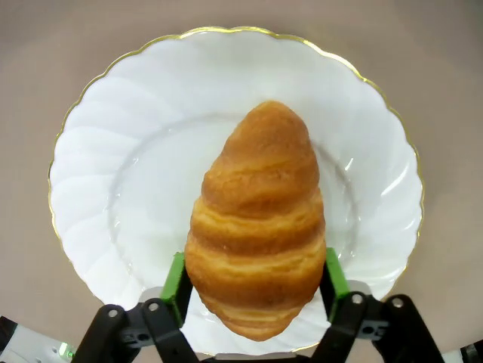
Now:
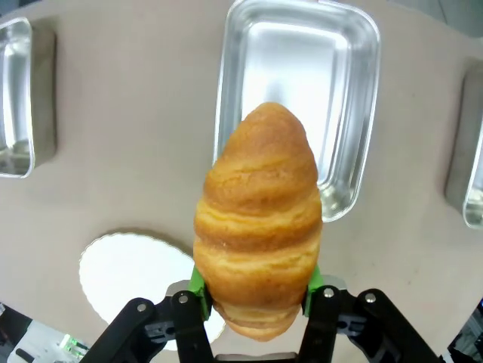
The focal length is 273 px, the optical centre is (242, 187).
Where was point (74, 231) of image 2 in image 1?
[41, 98]
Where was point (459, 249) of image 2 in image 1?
out of view
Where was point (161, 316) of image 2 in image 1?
on the gripper
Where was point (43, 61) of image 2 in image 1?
out of view
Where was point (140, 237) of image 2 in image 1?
[234, 36]
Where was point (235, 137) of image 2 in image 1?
moved
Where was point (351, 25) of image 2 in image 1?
out of view
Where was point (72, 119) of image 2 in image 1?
out of view
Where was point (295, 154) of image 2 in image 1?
moved
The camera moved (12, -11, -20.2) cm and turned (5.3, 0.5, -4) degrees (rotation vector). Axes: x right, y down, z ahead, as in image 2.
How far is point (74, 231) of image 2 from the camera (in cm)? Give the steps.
In image 1: (41, 98)
Lens distortion: too large to triangulate
Estimated depth ≈ 33.0 cm
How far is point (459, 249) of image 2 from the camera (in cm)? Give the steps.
In image 1: out of view, so can't triangulate
Estimated depth ≈ 30.1 cm
